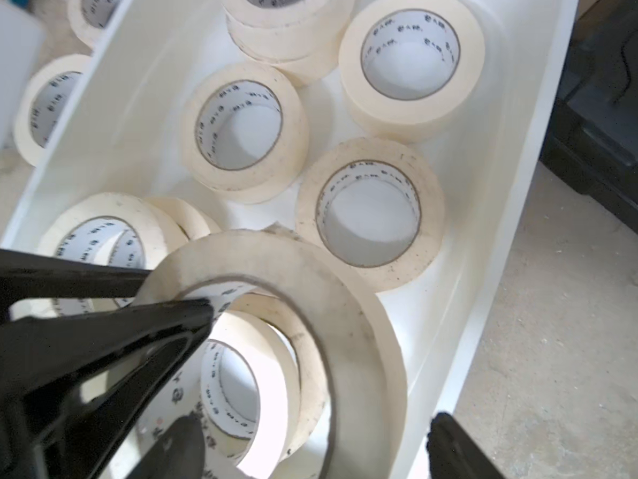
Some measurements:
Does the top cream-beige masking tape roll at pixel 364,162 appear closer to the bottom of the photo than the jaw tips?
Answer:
no
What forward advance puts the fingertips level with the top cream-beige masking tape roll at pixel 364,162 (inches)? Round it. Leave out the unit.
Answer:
9
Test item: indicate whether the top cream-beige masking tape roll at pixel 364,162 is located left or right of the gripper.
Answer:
right
